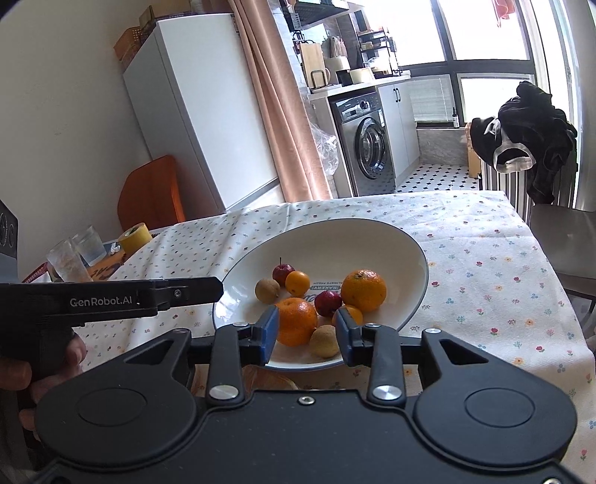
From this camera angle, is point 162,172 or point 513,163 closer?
point 513,163

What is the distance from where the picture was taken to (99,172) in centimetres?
108.9

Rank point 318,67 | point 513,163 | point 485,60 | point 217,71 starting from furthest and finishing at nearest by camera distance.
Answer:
point 485,60, point 318,67, point 217,71, point 513,163

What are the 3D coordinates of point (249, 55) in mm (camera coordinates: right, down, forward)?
(-253, -853, 1012)

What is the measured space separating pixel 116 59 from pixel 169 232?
1.253 metres

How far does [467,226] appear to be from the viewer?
312 mm

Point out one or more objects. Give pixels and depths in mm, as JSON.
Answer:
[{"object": "red fruit", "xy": [328, 303], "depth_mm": 242}, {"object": "plate", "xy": [372, 223], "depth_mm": 310}, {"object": "yellow tape roll", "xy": [135, 238], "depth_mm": 558}, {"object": "brown fruit", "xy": [324, 340], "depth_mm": 206}, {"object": "orange chair", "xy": [152, 193], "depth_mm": 1137}]

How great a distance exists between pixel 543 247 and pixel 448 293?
694 millimetres

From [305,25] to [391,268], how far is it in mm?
2522

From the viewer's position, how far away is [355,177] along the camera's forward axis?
1.739m

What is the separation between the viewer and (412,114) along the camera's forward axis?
7.620ft

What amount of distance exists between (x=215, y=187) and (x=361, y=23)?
2477 millimetres

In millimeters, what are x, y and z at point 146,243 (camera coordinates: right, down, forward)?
(-375, -5, 577)

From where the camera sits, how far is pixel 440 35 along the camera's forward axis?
1748 mm

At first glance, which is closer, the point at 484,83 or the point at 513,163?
the point at 513,163

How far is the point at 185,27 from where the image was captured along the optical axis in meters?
0.774

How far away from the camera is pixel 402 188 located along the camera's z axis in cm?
220.0

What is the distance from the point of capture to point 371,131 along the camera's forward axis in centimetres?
180.2
